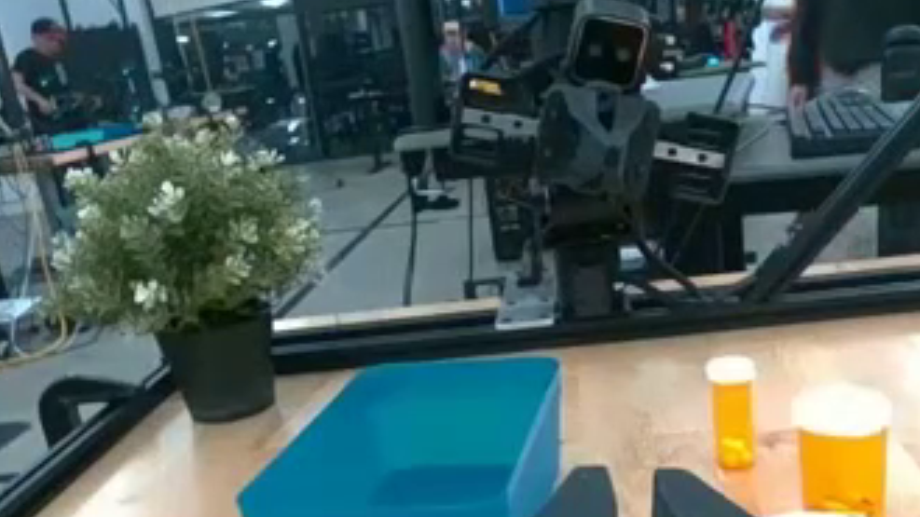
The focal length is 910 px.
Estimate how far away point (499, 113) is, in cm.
56.8
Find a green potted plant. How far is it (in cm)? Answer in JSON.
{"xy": [194, 244], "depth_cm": 61.3}
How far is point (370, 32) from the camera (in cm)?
451.0
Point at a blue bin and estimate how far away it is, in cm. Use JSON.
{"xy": [418, 468], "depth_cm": 56.6}
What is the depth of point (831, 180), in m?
1.075
